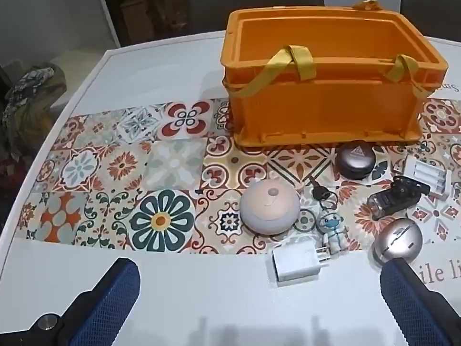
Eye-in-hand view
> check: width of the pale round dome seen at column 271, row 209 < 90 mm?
yes
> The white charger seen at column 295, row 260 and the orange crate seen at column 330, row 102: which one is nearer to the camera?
white charger
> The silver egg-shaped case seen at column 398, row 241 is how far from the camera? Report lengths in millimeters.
295
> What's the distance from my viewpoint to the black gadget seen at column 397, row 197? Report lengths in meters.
0.33
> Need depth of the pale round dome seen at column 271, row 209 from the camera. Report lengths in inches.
13
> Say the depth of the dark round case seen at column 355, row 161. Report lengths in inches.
15
